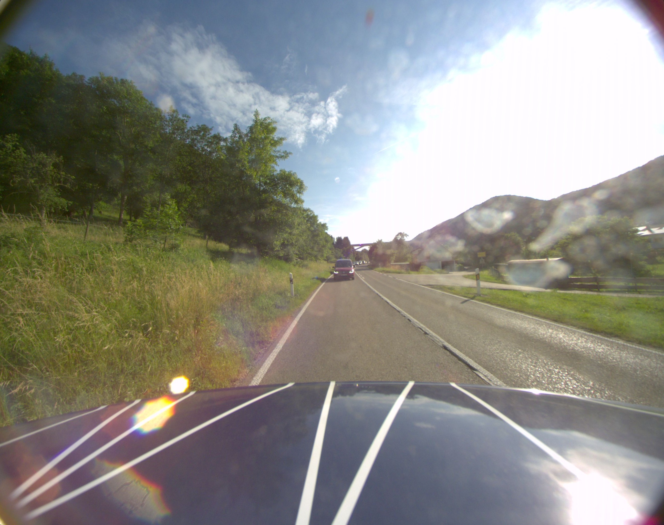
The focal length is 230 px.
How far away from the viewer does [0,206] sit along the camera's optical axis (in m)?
24.1

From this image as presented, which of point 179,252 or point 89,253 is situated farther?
point 179,252

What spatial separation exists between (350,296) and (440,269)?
35373mm

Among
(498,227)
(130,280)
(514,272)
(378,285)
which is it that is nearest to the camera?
(130,280)

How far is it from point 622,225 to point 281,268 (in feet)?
152

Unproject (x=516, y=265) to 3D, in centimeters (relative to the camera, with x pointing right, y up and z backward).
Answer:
(1561, -7, -1989)

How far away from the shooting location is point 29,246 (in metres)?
6.09

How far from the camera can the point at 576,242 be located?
1352 inches

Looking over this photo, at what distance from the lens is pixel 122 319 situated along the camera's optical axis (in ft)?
15.2

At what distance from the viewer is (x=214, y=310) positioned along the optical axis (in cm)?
603

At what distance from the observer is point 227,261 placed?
13318 millimetres

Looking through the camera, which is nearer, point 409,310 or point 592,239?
point 409,310

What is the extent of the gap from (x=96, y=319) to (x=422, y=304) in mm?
8716

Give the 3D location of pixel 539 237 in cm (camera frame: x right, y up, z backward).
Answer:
(7037, 949, -7953)

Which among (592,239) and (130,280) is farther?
(592,239)

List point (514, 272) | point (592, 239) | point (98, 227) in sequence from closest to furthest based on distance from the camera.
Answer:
point (514, 272) → point (98, 227) → point (592, 239)

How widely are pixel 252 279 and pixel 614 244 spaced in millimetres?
49073

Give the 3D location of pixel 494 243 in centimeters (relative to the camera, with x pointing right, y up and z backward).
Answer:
(3705, 498, -5359)

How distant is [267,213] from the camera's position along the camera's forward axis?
1901cm

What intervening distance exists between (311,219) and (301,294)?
41.6 meters

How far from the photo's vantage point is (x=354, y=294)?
11742mm

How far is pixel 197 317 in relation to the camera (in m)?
5.79

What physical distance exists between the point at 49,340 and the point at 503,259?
67284 mm
